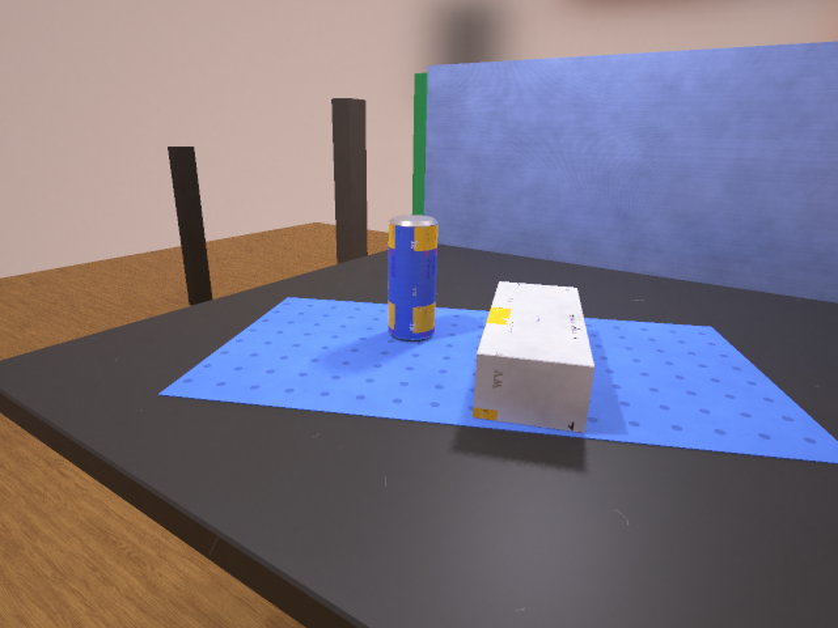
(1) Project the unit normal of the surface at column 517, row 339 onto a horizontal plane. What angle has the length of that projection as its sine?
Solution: Roughly 0°.
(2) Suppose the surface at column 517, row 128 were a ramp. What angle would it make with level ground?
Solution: Roughly 90°.
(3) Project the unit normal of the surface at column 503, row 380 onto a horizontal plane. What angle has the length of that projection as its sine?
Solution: Roughly 90°.
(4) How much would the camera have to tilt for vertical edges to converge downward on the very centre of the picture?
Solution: Roughly 70°.
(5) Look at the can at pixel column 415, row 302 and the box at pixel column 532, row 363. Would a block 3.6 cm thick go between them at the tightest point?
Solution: Yes.
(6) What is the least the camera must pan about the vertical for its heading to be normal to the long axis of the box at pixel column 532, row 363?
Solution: Roughly 77°.
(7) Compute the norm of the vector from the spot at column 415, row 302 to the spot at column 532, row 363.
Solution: Roughly 18.9 cm.
